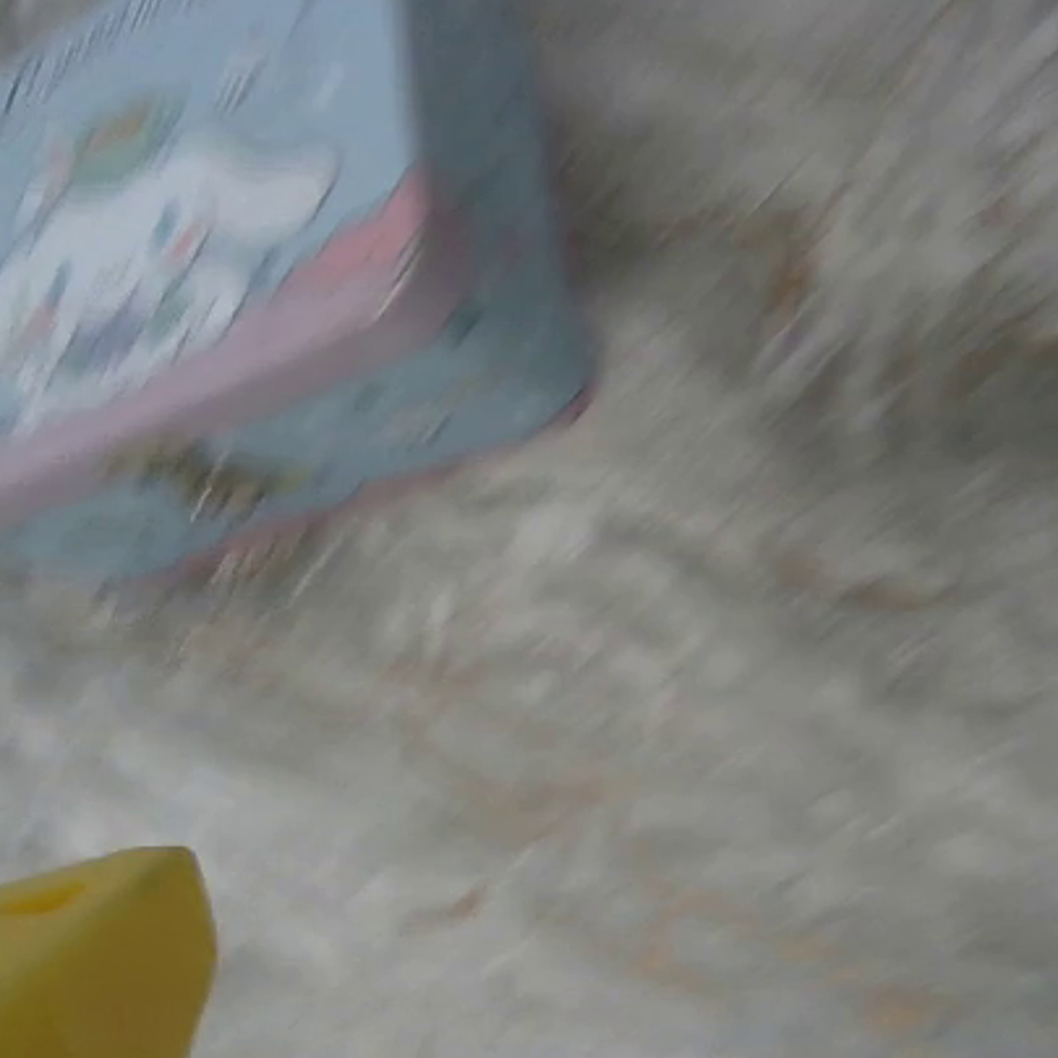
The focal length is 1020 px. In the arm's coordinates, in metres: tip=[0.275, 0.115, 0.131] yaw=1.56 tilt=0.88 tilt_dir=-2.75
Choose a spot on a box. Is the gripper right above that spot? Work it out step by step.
Box: at (223, 265)
Where the gripper would land: (925, 867)
Error right in the image ≈ -0.118 m
Error up in the image ≈ 0.119 m
Image right, in the arm's axes = (cos(yaw), sin(yaw)) = (cos(1.56), sin(1.56)) = (0.011, 1.000)
Image up, in the arm's axes = (-sin(yaw), cos(yaw)) = (-1.000, 0.011)
Move = error right × image right + error up × image up = -0.118 × (0.011, 1.000) + 0.119 × (-1.000, 0.011) = (-0.120, -0.117) m
New position = tip + move = (0.275, 0.115) + (-0.120, -0.117) = (0.155, -0.002) m
Distance to move = √((-0.120)² + (-0.117)²) = 0.168 m
Lined up (within 0.02 m)? 0.168 ≥ 0.02, so no
